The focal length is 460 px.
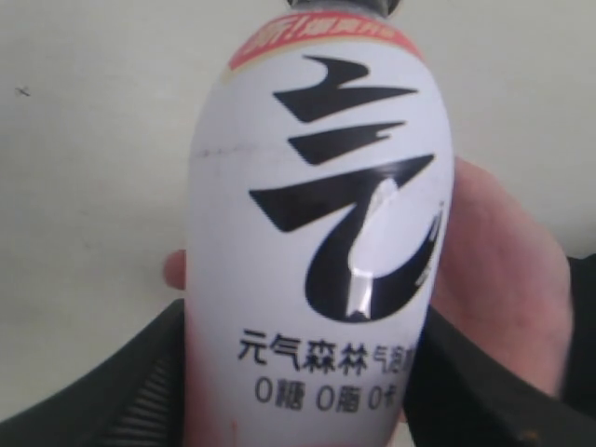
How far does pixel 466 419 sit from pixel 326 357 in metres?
0.025

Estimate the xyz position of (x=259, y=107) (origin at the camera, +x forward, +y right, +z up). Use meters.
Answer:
(0.078, -0.006, 0.017)

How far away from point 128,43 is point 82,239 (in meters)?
0.127

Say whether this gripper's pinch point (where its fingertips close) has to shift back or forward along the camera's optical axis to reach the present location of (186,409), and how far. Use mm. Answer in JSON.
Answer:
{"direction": "back", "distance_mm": 28}

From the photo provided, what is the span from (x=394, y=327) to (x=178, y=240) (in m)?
0.214

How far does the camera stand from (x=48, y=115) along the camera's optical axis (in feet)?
0.927

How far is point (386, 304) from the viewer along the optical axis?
0.077m

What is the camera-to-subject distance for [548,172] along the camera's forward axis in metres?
0.295

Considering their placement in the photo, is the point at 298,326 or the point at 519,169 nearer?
the point at 298,326

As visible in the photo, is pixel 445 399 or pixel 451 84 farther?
pixel 451 84

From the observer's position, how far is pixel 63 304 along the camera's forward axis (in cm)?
26.4

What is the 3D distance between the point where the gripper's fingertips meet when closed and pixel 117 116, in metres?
0.219

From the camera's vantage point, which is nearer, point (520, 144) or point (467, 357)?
point (467, 357)

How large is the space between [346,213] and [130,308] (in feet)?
0.741

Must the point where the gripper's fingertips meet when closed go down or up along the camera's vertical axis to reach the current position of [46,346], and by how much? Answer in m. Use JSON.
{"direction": "down", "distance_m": 0.045}

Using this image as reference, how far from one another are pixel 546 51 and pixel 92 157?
0.301 metres

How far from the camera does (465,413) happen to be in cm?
7.6

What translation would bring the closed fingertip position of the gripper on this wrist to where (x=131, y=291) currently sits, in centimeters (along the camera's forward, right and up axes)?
(14.8, -9.7, -1.6)

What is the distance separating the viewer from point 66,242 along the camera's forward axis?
0.884 feet

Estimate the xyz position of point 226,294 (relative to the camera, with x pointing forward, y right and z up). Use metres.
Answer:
(0.078, -0.012, -0.015)

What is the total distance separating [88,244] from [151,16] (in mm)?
150

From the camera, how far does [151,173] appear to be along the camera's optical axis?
281mm

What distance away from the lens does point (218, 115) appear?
0.270ft

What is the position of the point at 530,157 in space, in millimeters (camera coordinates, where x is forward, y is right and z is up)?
(296, 149, 31)

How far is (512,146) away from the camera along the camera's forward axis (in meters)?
0.297
